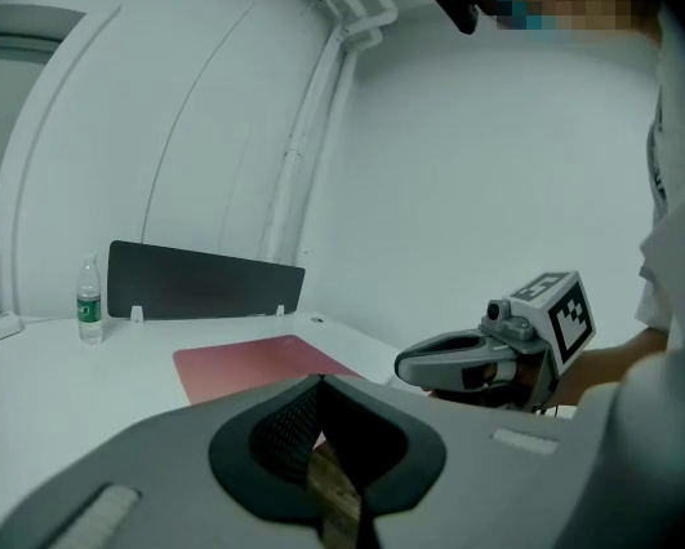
Input: In this picture, how far from the camera is the point at [249, 292]? I need it in mm. Return JSON.
Output: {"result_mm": 740}
Input: From where this photo was taken, how far away is the point at [277, 216]? I need it in mm. Return JSON.
Output: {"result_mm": 824}
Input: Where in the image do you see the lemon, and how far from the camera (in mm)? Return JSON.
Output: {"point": null, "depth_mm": null}
Input: From the camera, how far is the mat? I need it in mm. Return JSON.
Output: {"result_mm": 467}
